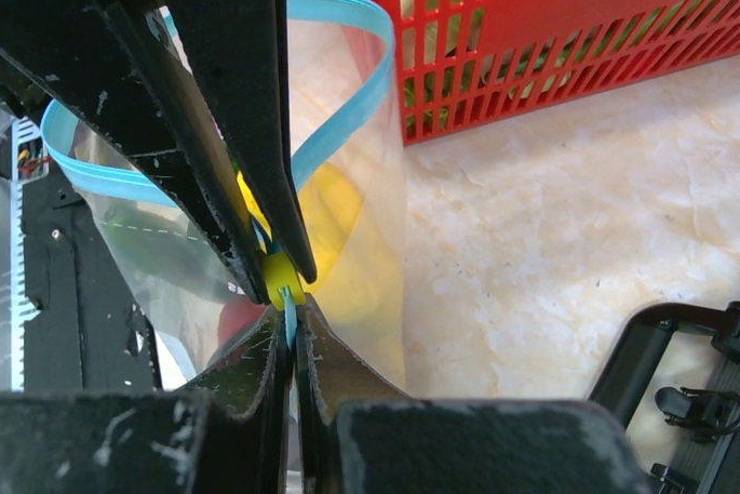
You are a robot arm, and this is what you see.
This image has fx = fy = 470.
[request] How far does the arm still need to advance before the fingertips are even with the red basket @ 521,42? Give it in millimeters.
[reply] Around 234 mm
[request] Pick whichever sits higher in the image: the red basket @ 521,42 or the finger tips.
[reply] The red basket @ 521,42
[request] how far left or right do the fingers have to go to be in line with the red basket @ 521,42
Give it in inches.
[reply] Right: 6.1 in
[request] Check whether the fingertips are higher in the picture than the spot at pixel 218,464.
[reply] Yes
